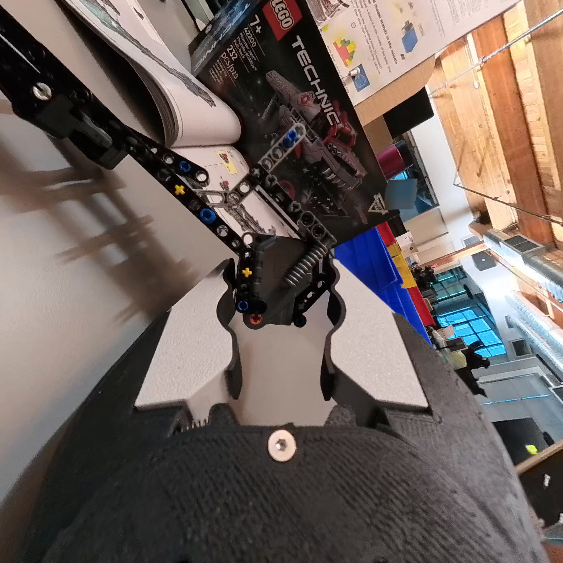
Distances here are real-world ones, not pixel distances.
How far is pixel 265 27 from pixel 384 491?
1.166ft

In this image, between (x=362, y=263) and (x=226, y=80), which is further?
(x=362, y=263)

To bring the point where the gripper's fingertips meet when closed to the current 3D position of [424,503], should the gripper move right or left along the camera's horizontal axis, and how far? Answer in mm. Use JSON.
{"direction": "right", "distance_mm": 25}

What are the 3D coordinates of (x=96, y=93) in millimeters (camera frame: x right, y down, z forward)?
(-119, -121, 151)

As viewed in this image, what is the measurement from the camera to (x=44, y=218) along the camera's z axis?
101 millimetres

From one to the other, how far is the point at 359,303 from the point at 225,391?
0.06 m

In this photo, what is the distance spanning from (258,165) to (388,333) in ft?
0.31

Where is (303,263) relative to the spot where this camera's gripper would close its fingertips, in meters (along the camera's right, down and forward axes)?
(0.011, 0.005, -0.033)

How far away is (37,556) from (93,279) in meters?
0.09

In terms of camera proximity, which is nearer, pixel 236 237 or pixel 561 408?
pixel 236 237

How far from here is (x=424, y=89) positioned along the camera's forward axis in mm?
1230

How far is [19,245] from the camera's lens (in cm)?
9.0

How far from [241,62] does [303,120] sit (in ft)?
0.29

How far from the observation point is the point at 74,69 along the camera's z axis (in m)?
0.14

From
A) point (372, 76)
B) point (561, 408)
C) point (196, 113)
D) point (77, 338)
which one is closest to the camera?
point (77, 338)

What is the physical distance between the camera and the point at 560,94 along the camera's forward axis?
9.608ft

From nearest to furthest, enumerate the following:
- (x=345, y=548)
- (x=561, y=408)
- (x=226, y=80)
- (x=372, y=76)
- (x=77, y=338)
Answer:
1. (x=345, y=548)
2. (x=77, y=338)
3. (x=226, y=80)
4. (x=372, y=76)
5. (x=561, y=408)

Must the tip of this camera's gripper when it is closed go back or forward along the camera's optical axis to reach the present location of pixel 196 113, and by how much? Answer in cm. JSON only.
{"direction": "forward", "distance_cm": 4.5}

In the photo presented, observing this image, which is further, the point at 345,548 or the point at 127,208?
the point at 127,208

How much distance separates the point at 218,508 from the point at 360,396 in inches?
1.62

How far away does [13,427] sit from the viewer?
72 millimetres

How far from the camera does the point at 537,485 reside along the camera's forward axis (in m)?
0.64

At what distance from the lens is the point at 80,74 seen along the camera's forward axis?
14.7 cm

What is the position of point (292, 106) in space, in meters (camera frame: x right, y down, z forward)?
(0.013, -0.197, 0.266)

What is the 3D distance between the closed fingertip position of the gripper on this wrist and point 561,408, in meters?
8.08

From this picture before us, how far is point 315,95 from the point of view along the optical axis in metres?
0.26

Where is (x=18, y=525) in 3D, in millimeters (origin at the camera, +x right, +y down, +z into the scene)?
(-73, 68, 66)
